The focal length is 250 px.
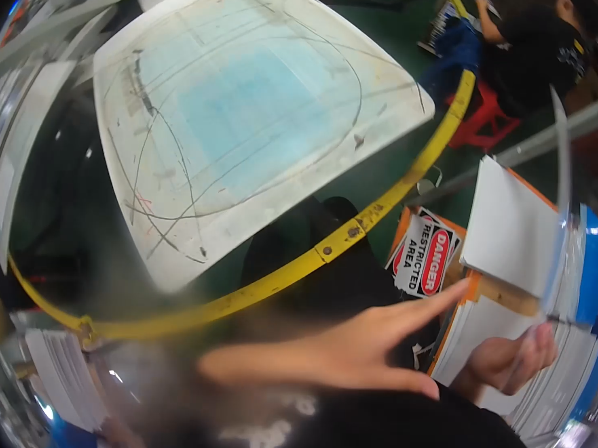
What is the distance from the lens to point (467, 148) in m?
1.161

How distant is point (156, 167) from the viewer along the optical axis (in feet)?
1.246

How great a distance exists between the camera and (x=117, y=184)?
0.380m

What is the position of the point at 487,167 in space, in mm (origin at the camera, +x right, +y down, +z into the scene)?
(419, -133, 431)

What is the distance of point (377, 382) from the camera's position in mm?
148

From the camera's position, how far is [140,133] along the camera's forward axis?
1.269 ft

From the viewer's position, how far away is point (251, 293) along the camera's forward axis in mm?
500

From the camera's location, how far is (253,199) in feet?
1.195

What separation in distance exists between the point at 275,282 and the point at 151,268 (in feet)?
0.828

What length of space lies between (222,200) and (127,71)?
46.9 centimetres

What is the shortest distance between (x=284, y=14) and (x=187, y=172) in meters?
0.412

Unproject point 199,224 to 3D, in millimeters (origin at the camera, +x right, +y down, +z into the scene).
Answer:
(-156, -1, 365)

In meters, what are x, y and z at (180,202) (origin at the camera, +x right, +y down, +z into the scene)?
(-0.193, -0.036, 0.369)

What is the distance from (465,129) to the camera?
105.1 cm

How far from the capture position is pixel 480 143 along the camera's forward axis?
110.2 centimetres
